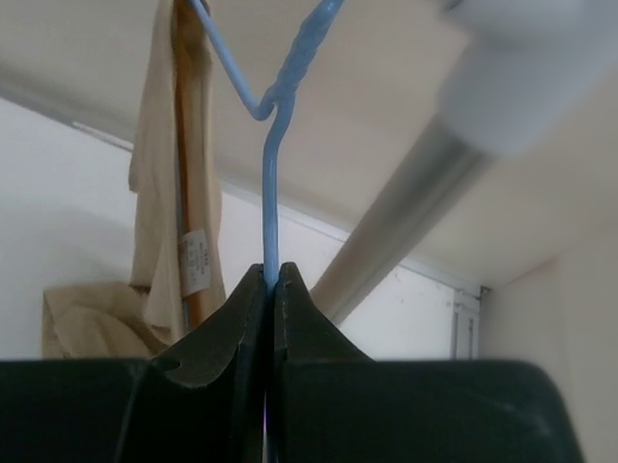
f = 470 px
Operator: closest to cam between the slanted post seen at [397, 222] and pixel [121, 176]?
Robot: The slanted post seen at [397, 222].
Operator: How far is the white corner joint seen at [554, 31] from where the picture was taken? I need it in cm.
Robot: Approximately 8.2 centimeters.
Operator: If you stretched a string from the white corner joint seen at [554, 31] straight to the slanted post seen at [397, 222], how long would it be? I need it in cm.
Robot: Approximately 7.0 centimeters.
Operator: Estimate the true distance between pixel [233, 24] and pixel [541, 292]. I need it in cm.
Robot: Approximately 60.4 centimeters.
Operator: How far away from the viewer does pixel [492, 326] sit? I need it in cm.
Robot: Approximately 83.3 centimeters.
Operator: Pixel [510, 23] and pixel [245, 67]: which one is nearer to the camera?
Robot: Pixel [510, 23].
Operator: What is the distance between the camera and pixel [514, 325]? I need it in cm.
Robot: Approximately 78.0 centimeters.
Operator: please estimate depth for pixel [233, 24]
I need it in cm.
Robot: Approximately 54.4 centimeters.
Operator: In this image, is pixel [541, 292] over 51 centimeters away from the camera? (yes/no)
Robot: Yes.
